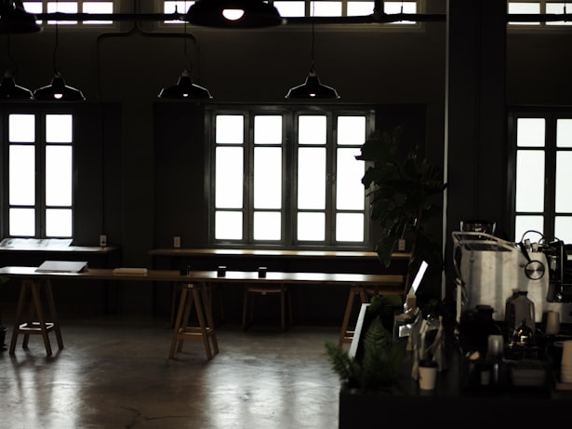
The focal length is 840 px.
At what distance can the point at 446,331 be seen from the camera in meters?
4.97

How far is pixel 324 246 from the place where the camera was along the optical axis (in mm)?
11142

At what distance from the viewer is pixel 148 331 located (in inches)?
396

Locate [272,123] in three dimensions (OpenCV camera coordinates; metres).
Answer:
(-0.17, -1.20, 11.21)

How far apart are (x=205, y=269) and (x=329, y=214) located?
70.0 inches

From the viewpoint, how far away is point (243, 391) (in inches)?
284

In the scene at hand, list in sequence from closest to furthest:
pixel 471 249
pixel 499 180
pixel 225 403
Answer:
pixel 471 249
pixel 499 180
pixel 225 403

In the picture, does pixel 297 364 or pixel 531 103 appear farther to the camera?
pixel 531 103

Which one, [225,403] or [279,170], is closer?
[225,403]

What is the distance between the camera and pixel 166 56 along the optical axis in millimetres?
11073

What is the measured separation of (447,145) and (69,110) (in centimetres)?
706

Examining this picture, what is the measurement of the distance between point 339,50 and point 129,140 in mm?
2960

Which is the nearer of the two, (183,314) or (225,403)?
(225,403)

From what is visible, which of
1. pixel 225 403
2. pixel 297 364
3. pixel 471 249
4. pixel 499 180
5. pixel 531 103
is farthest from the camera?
pixel 531 103

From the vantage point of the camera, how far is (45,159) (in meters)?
11.6

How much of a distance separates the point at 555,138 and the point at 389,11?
271 centimetres

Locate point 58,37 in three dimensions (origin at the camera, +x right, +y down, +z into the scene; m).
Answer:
(-2.94, -2.29, 11.22)

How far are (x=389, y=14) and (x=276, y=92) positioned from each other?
1.76 metres

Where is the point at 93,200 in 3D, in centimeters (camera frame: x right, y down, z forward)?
(-256, -18, 1145)

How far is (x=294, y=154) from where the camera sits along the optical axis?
1116 cm

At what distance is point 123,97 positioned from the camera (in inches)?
440

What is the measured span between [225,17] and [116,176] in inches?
276

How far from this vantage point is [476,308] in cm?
428
